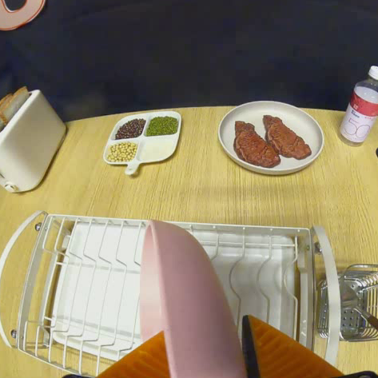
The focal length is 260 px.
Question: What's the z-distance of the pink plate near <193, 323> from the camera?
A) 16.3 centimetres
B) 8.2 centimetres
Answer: B) 8.2 centimetres

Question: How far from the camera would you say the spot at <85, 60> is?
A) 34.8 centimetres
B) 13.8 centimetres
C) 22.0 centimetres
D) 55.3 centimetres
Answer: D) 55.3 centimetres

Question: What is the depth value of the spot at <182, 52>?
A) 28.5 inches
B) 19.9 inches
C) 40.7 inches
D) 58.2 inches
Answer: B) 19.9 inches

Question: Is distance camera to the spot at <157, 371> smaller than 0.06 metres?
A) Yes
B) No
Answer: B) No

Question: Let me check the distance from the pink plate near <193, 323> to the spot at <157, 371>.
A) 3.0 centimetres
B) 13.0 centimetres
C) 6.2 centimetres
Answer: A) 3.0 centimetres

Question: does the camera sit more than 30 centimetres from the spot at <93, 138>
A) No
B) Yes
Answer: B) Yes

